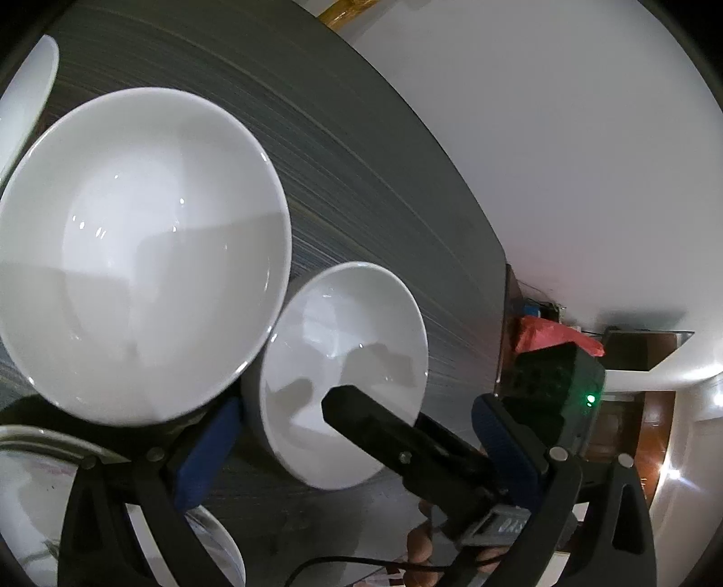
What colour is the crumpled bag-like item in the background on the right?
Red

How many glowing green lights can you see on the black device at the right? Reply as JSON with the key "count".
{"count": 1}

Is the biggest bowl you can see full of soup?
No, it is empty.

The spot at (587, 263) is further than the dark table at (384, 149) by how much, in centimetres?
41.9 cm farther.

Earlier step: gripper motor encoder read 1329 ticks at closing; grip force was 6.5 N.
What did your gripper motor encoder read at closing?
1329 ticks

